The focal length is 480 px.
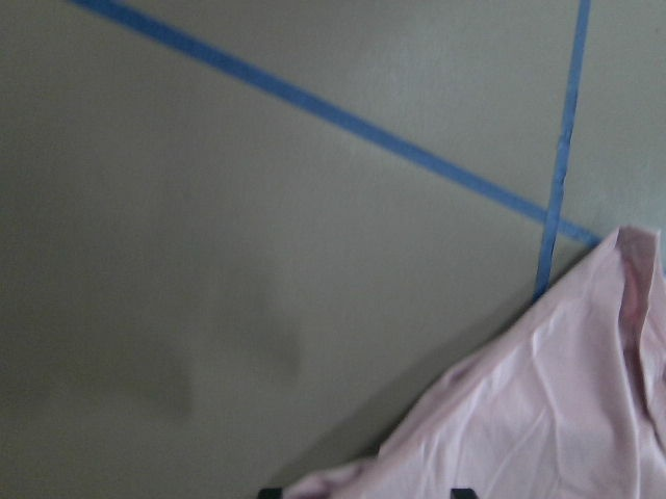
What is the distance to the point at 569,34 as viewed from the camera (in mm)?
275

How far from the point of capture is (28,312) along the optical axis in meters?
0.17

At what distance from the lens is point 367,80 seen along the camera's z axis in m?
0.22

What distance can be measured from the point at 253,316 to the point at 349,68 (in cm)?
11.9

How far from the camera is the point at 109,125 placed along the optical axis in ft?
0.60

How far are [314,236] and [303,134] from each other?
0.04 metres

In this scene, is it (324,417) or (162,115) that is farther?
(324,417)

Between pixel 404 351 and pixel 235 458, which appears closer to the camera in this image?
pixel 235 458

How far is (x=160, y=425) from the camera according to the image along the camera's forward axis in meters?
0.19

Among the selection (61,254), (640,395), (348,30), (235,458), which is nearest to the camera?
(61,254)

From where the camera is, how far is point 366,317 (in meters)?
0.23

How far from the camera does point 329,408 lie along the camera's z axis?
0.707 feet

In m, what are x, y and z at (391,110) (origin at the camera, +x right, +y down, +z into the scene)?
(0.028, -0.067, 0.230)

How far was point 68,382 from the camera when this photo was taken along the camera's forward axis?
17.7cm

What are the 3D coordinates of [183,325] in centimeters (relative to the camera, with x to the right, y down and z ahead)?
(-5.9, 2.9, 19.1)

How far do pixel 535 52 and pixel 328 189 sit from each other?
14.9 cm

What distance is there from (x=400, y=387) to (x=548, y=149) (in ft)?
0.51

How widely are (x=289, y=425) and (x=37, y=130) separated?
0.497 feet

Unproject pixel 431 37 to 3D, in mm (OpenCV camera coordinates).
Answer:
(48, -106, 239)

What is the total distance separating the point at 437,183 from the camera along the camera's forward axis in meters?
0.24

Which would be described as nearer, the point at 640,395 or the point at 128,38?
the point at 128,38

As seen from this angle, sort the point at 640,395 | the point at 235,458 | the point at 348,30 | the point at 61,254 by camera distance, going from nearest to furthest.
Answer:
1. the point at 61,254
2. the point at 235,458
3. the point at 348,30
4. the point at 640,395

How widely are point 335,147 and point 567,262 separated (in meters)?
0.15
